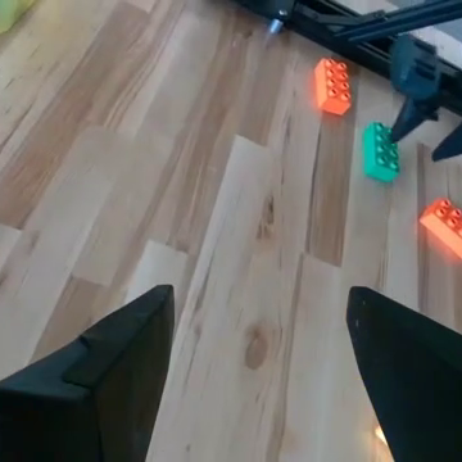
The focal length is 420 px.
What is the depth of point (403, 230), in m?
0.437
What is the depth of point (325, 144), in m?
0.452
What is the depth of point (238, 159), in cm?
40.1
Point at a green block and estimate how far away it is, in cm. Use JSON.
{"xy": [380, 152], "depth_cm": 44.8}
